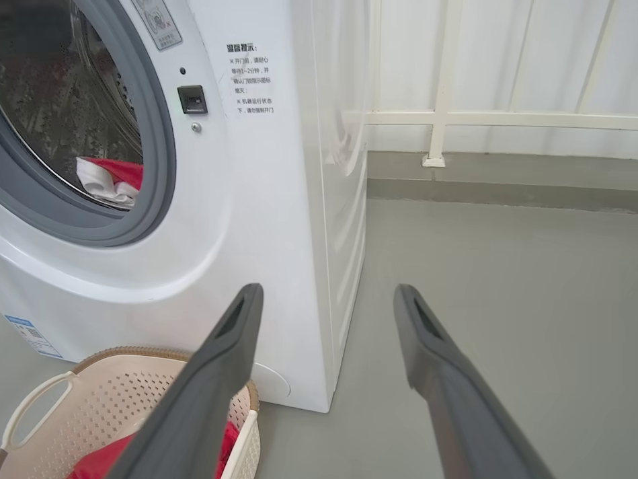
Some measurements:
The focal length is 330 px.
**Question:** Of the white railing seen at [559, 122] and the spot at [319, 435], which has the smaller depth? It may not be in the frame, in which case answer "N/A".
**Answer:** The spot at [319, 435].

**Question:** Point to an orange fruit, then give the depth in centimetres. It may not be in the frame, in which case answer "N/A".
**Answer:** N/A

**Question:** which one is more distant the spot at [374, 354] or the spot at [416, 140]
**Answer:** The spot at [416, 140].

